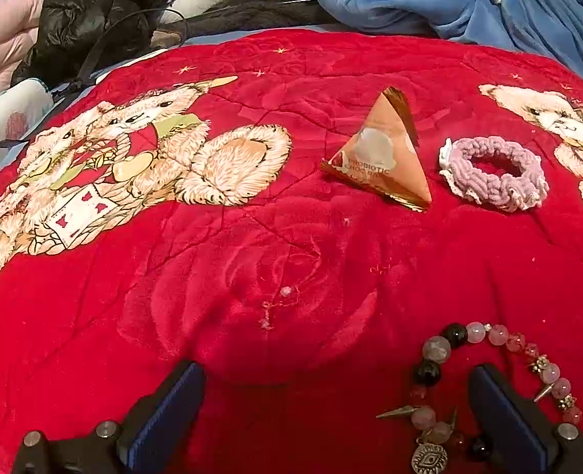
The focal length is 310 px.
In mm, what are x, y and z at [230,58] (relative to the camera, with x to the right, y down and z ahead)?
(-97, -262, 403)

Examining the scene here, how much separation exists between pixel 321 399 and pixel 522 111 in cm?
33.3

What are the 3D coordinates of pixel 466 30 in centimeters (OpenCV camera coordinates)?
(34.4, -45.4, 48.2)

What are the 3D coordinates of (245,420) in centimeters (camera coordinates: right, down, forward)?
(-1.8, 6.1, 9.3)

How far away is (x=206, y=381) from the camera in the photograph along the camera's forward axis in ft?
0.339

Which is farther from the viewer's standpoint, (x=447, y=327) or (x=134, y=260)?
(x=134, y=260)

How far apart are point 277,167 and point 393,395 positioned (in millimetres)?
142

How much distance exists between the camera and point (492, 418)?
6.8cm

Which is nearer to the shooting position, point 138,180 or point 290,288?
point 290,288

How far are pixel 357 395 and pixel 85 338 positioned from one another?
0.122m

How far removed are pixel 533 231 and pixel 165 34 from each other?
0.922 metres

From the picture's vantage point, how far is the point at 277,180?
0.180 m

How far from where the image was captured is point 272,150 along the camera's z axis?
20.3 cm

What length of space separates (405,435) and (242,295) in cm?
8.3

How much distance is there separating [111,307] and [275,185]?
0.109 metres

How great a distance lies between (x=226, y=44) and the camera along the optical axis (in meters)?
0.456

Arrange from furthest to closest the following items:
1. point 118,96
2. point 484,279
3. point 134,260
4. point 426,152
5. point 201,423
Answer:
point 118,96 → point 426,152 → point 134,260 → point 484,279 → point 201,423

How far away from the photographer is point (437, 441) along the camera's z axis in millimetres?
78

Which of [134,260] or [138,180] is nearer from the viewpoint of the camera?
[134,260]

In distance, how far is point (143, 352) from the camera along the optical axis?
0.112 meters

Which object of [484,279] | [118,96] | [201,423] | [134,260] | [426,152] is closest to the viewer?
[201,423]

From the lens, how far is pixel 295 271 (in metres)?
0.133

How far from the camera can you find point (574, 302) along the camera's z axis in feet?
0.327
